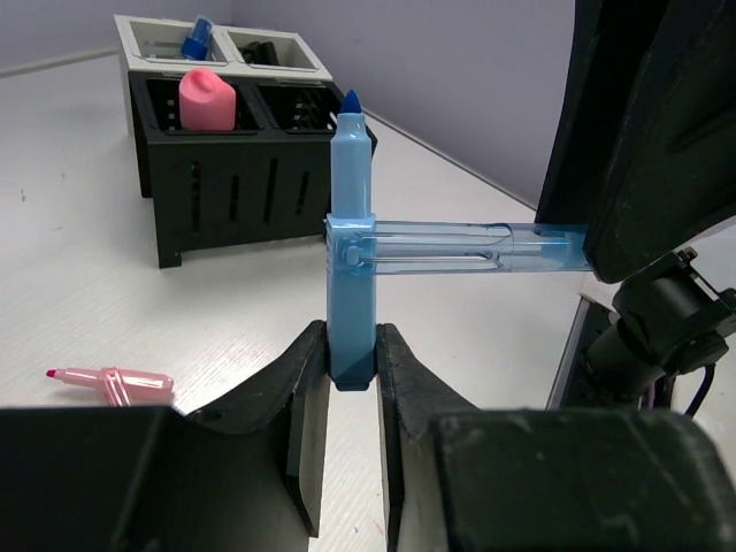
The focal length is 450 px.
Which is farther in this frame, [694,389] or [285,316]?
[694,389]

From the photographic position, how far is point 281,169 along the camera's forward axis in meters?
0.376

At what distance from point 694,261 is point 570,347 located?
15.8 cm

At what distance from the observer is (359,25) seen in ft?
2.334

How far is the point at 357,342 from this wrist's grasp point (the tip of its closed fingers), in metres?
0.029

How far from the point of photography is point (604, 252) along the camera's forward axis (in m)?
0.115

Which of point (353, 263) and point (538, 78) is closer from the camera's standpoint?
point (353, 263)

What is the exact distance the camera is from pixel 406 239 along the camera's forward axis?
11.1 cm

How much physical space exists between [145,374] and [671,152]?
0.326 metres

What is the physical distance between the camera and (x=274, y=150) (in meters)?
0.358

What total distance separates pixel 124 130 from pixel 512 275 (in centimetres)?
48.5

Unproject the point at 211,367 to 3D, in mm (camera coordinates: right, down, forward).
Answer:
(-126, 67, 352)

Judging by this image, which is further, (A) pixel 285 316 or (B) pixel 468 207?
(B) pixel 468 207

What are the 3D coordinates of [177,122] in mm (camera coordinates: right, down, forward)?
(-171, -141, 394)

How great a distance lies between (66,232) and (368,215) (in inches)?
15.56

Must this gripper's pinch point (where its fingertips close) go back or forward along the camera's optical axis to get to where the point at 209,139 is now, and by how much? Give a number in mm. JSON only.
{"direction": "forward", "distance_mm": 182}

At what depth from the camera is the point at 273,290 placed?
421mm

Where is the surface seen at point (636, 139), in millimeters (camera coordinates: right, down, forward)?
(63, -34, 106)

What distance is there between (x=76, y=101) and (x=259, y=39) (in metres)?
0.237

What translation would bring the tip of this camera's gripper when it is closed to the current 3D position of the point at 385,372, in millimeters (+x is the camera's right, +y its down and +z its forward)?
(9, 4, -49)

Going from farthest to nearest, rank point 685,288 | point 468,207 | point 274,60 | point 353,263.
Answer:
point 468,207 → point 274,60 → point 685,288 → point 353,263

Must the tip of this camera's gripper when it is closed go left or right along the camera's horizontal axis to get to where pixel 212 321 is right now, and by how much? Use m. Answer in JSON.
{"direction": "left", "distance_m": 0.129}

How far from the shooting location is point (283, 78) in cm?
43.2

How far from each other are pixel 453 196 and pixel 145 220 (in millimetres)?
385

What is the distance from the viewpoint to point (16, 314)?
33.6 cm

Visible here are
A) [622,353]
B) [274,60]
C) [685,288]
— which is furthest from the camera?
[274,60]

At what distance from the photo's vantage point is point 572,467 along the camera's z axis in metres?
0.031
